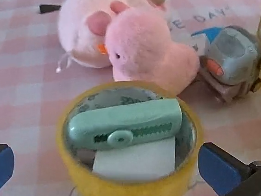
the mint green correction tape seen at (125,124) grasp width: 2.6 cm
camera range to the mint green correction tape seen at (125,124): 17.3 cm
depth reading for the pink plush pig seen at (125,32): 19.8 cm
